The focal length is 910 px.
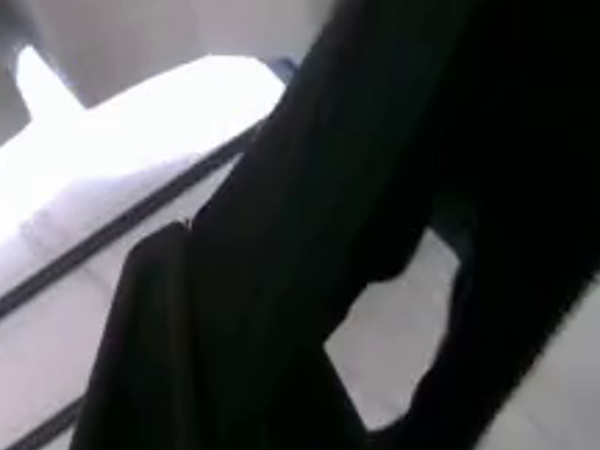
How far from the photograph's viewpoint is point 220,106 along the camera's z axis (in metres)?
0.98

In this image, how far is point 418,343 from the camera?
870 mm

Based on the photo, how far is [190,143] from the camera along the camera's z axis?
96.4 centimetres

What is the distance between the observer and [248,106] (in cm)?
98.9

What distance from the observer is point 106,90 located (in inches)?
38.68

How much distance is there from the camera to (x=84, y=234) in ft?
2.98
